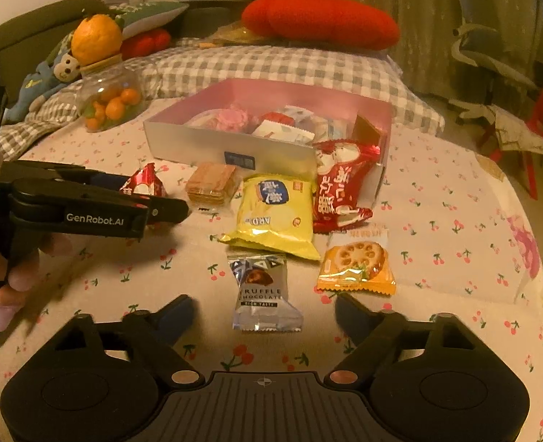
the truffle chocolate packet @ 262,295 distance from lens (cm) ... 14
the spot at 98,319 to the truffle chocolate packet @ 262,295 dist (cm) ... 11
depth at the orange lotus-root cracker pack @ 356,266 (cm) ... 16
